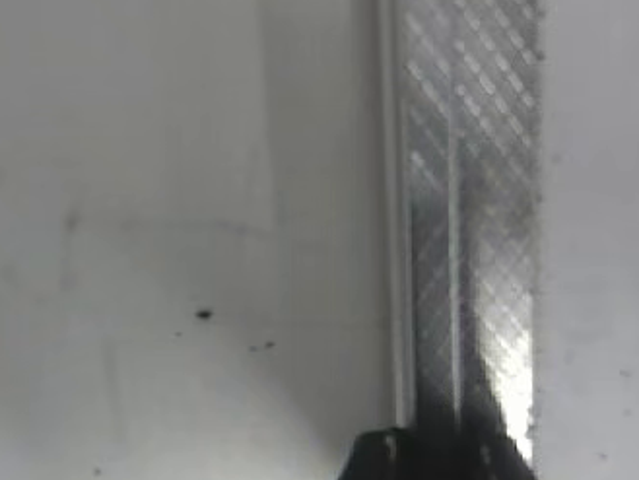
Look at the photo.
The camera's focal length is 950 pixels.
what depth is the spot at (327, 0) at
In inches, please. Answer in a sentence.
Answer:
From the lens, the spot at (327, 0) is about 4.4 inches away.
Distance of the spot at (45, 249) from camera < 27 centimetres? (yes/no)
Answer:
yes
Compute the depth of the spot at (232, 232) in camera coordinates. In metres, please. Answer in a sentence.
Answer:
From where the picture was taken, the spot at (232, 232) is about 0.118 metres away.
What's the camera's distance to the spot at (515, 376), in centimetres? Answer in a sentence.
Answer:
Along the camera's viewing axis, the spot at (515, 376) is 11.7 centimetres out.
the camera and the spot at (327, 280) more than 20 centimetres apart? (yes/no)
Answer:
no
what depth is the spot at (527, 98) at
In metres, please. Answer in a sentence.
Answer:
The spot at (527, 98) lies at roughly 0.109 metres from the camera.
